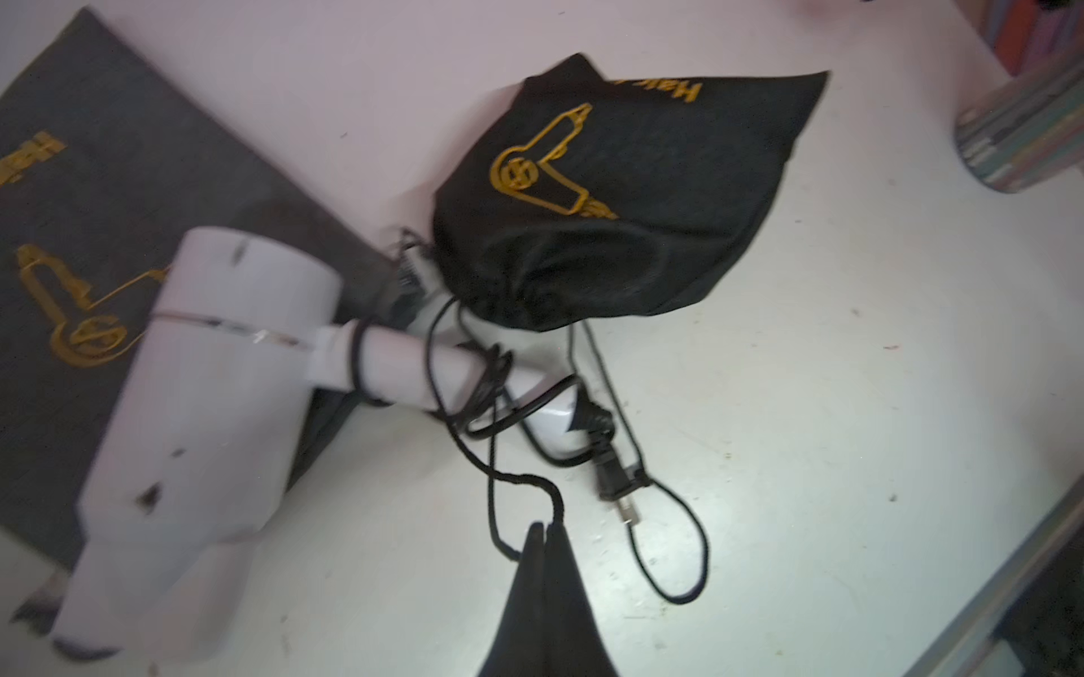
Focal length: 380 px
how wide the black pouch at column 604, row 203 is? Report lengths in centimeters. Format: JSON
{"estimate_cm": 12.6}
